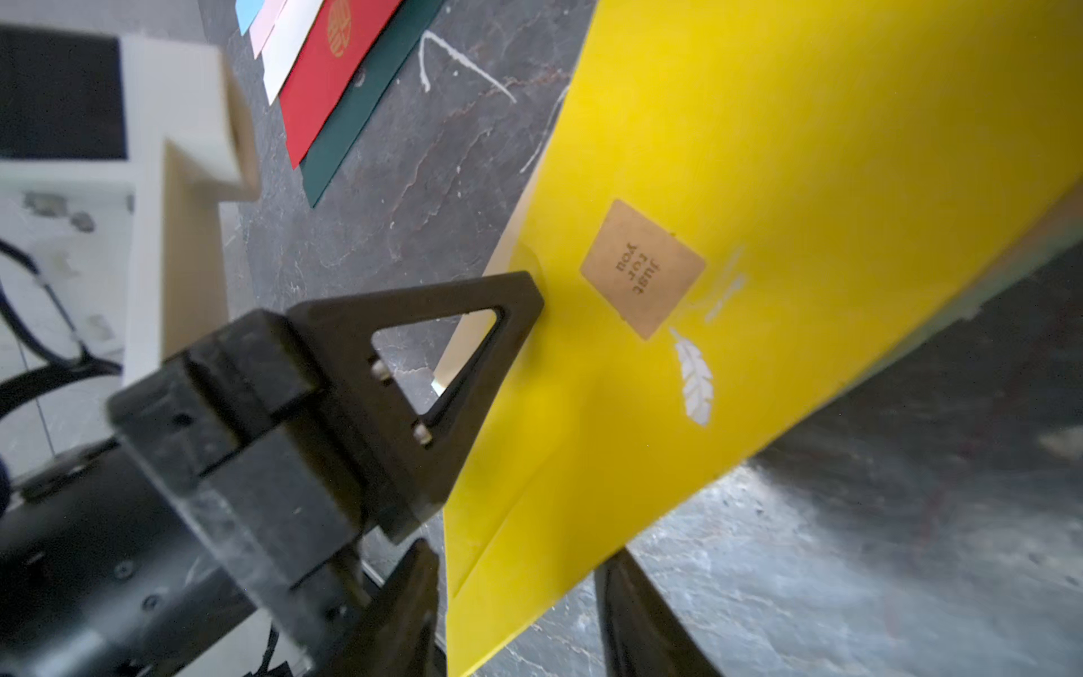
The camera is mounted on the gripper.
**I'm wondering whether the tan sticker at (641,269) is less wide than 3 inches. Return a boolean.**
true

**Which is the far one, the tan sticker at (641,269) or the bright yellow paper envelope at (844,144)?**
the tan sticker

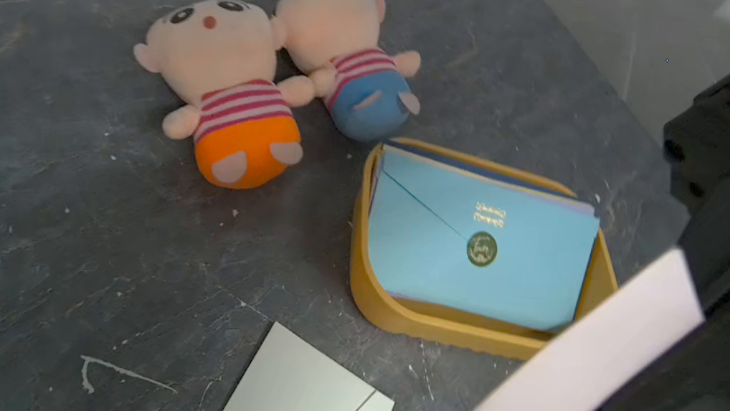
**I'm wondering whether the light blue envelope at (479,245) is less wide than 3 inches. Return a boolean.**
false

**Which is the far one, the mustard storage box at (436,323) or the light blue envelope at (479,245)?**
the light blue envelope

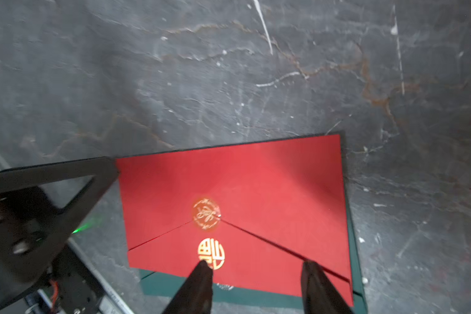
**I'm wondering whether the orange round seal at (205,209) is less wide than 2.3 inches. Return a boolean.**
true

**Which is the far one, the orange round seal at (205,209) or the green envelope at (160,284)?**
the green envelope

